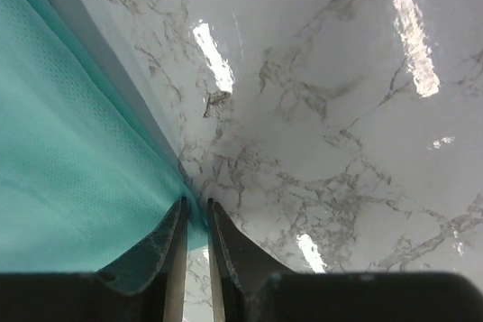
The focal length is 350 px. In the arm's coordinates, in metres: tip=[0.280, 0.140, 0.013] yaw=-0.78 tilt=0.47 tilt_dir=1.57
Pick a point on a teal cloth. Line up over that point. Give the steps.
Teal cloth: at (41, 175)
Where the gripper would land: (198, 206)
Offset right in the picture ≈ -0.074 m
Offset up in the picture ≈ 0.005 m
Picture right, in the arm's axes = (cos(yaw), sin(yaw)) = (cos(-0.78), sin(-0.78)) = (0.711, -0.703)
Picture up, in the arm's axes = (-sin(yaw), cos(yaw)) = (0.703, 0.711)
Move = offset right × picture right + offset up × picture up = -0.074 × (0.711, -0.703) + 0.005 × (0.703, 0.711) = (-0.049, 0.056) m
New position = tip + move = (0.280, 0.140) + (-0.049, 0.056) = (0.231, 0.196) m
Length of the move = √((-0.049)² + 0.056²) = 0.074 m
Lined up before moving (within 0.02 m)? 0.074 ≥ 0.02, so no
